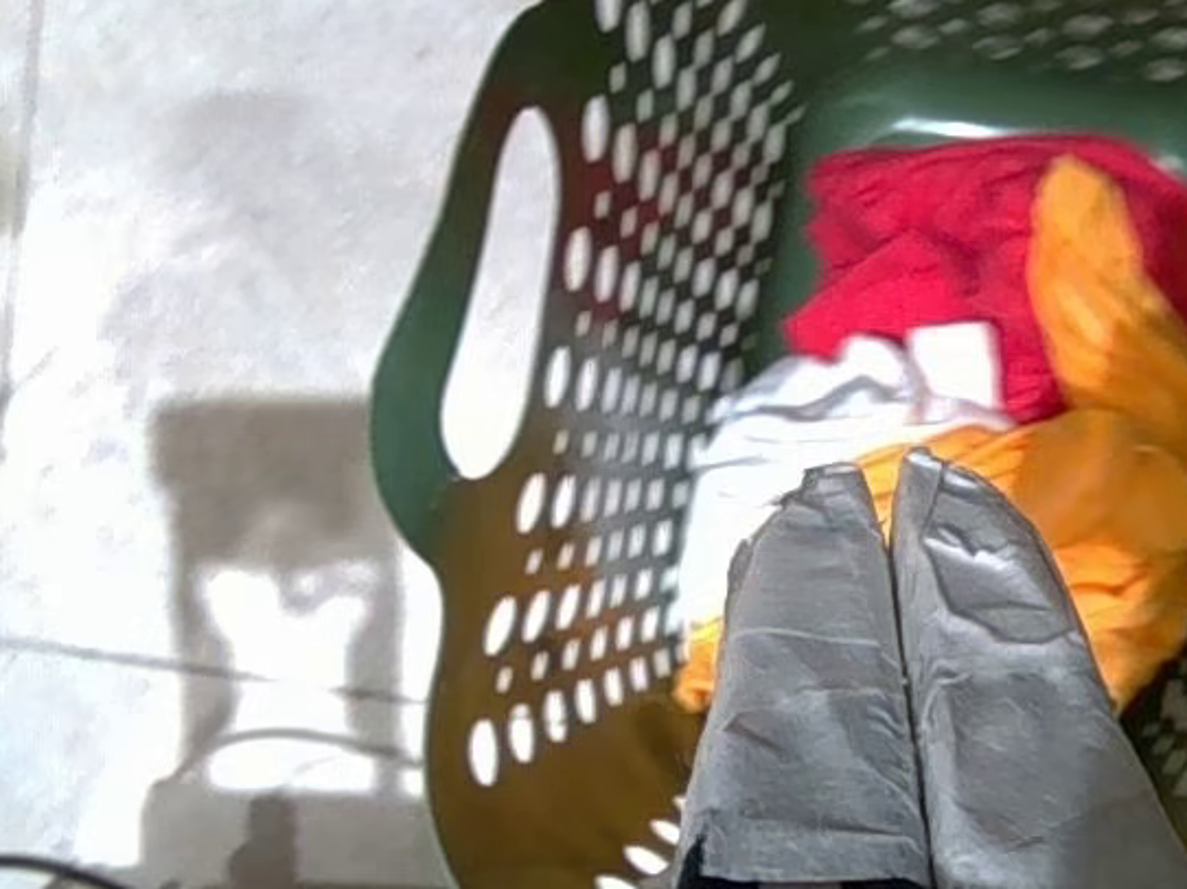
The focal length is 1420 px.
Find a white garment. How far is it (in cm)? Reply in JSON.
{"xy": [824, 410], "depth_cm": 57.1}
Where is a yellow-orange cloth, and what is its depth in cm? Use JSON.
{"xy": [1126, 476], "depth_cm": 50.8}
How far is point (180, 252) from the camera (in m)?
0.744
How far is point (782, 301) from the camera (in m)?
0.657
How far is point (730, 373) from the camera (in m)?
0.641
